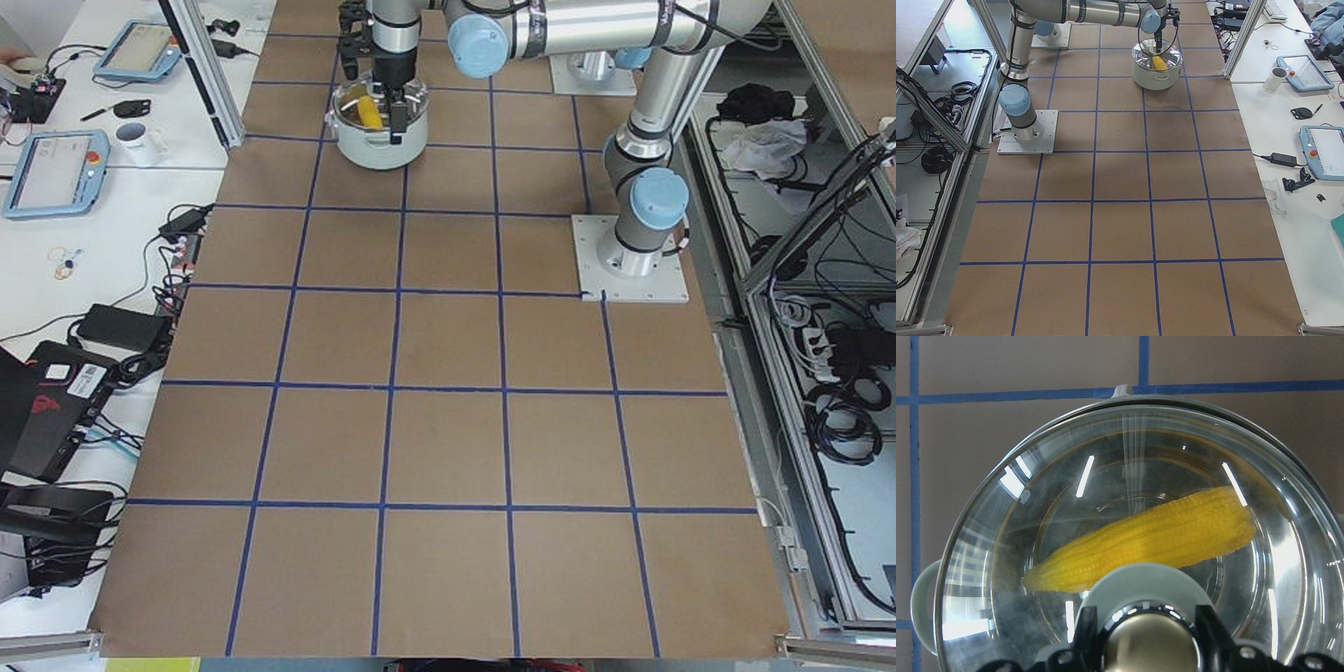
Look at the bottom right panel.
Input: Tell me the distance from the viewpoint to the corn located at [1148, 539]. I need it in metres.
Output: roughly 0.230 metres
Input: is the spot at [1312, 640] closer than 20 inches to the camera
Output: yes
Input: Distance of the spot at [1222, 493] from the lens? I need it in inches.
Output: roughly 9.0 inches
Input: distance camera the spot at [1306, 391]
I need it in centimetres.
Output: roughly 31.3 centimetres
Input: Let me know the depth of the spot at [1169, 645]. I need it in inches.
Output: roughly 5.1 inches
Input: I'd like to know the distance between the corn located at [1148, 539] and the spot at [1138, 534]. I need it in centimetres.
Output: roughly 0.8 centimetres
